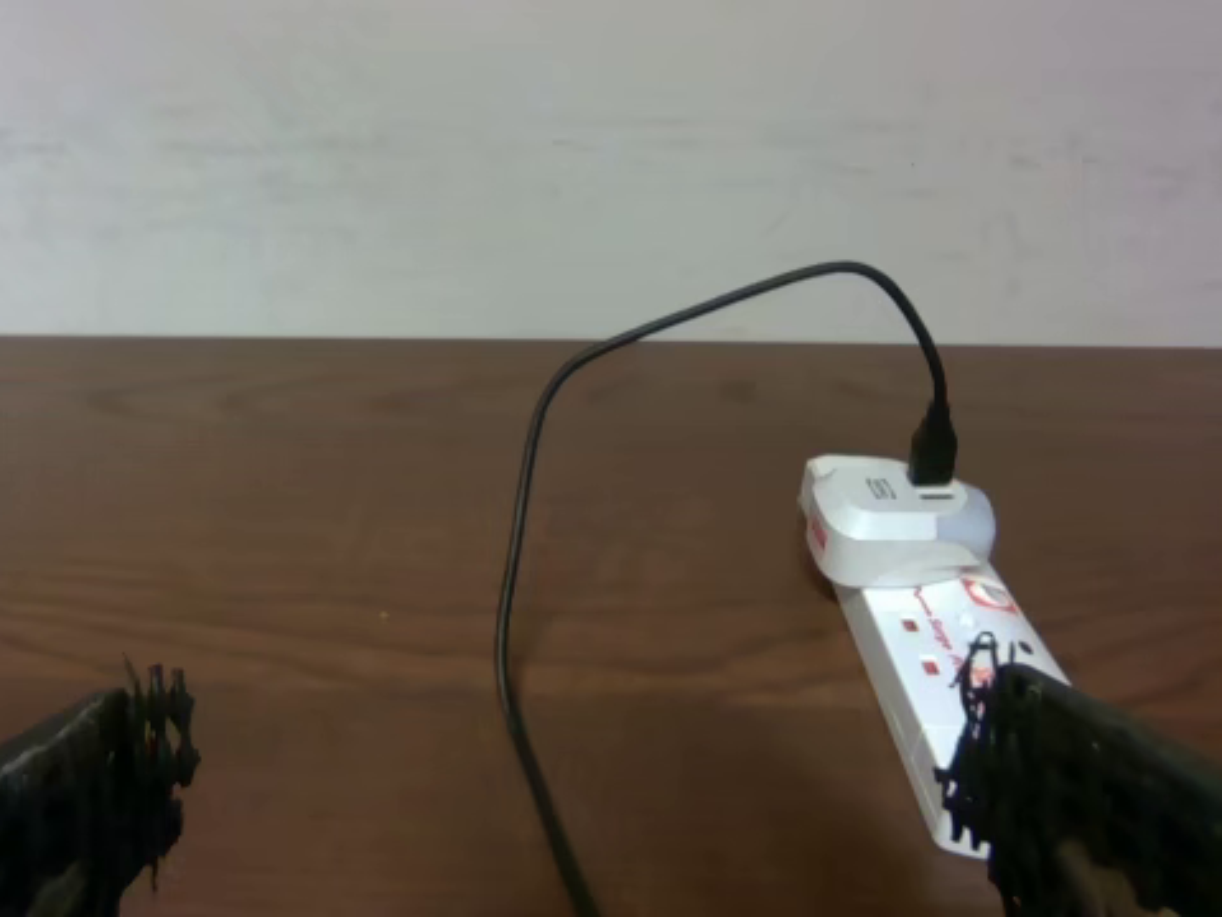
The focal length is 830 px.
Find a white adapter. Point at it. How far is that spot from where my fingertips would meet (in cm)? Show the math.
Where the fingertips would meet: at (542, 757), depth ≈ 9.5 cm
White adapter: at (899, 536), depth ≈ 32.4 cm
Ahead = object depth − fingertip depth = 32.4 − 9.5 = 22.9 cm
Right of the fingertips ≈ 14.0 cm
Down from the fingertips ≈ -0.3 cm
Total distance = √(ahead² + right² + down²) = √(22.9² + 14.0² + (-0.3)²) = 26.8 cm
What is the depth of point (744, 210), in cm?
57.0
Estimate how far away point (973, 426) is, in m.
0.485
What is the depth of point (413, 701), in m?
0.318
